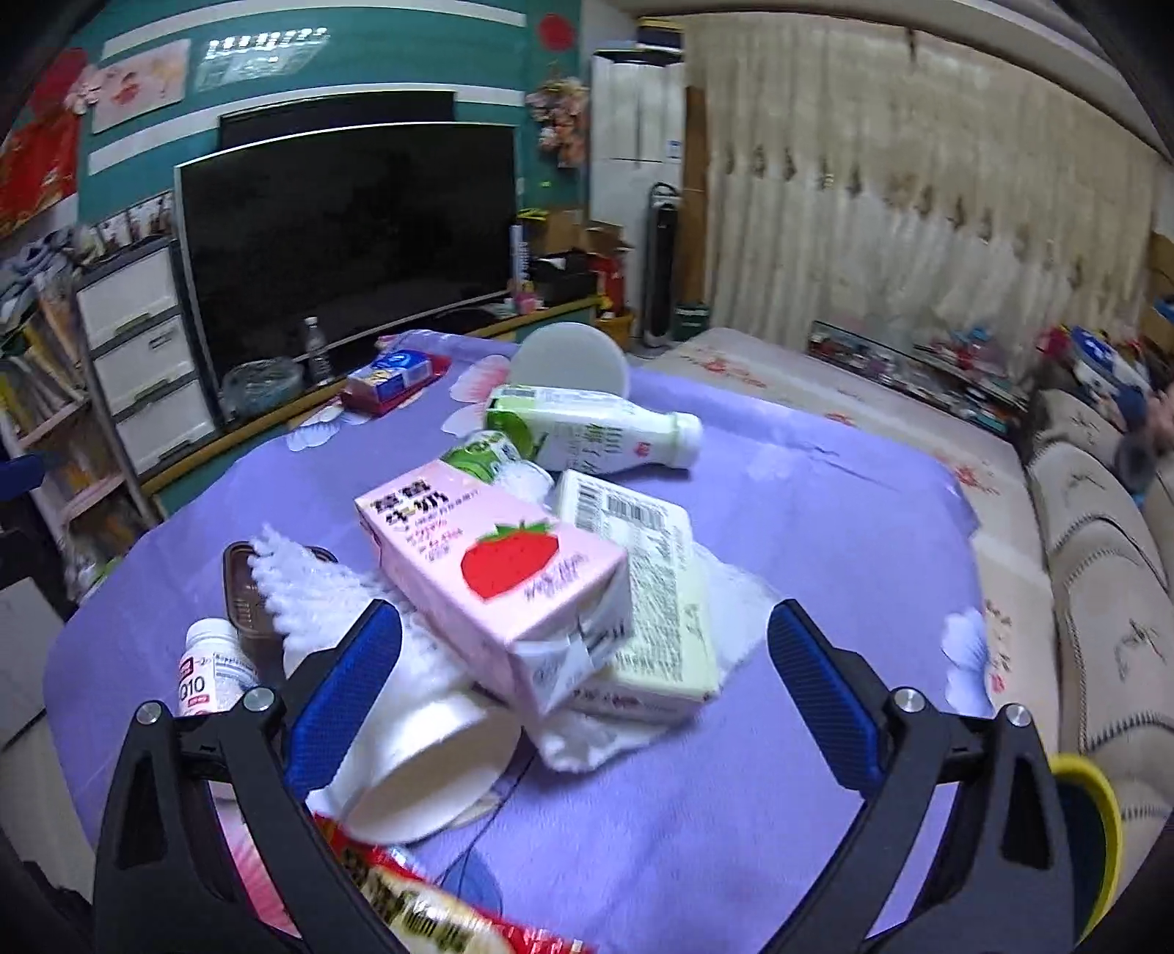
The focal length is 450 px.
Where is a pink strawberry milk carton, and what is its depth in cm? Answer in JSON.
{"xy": [500, 573], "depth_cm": 12.8}
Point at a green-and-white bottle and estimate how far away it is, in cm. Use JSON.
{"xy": [588, 437], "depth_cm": 30.0}
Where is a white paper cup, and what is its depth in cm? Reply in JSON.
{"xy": [434, 764], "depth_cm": 12.1}
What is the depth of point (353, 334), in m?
1.504
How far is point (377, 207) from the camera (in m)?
1.339
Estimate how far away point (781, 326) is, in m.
2.433
